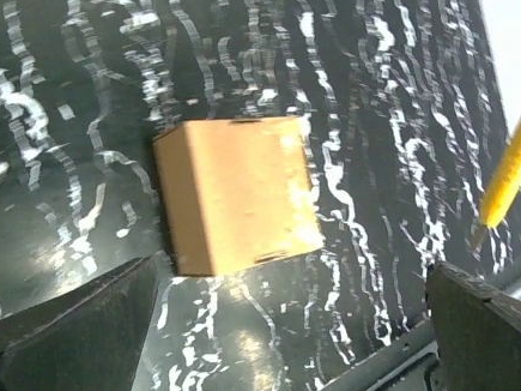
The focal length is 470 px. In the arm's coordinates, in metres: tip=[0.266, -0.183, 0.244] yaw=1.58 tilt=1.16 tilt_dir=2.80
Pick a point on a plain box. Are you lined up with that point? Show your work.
Plain box: pixel (235, 179)
Going straight down, the gripper lands at: (85, 276)
Error right in the image ≈ 0.083 m
Error up in the image ≈ 0.072 m
Image right, in the arm's axes = (cos(yaw), sin(yaw)) = (cos(1.58), sin(1.58)) = (-0.009, 1.000)
Image up, in the arm's axes = (-sin(yaw), cos(yaw)) = (-1.000, -0.009)
Move = error right · image right + error up · image up = 0.083 · (-0.009, 1.000) + 0.072 · (-1.000, -0.009) = (-0.073, 0.082) m
New position = tip + move = (0.266, -0.183) + (-0.073, 0.082) = (0.193, -0.101) m
Distance to move = √((-0.073)² + 0.082²) = 0.110 m
Lined up (within 0.02 m)? 0.110 ≥ 0.02, so no
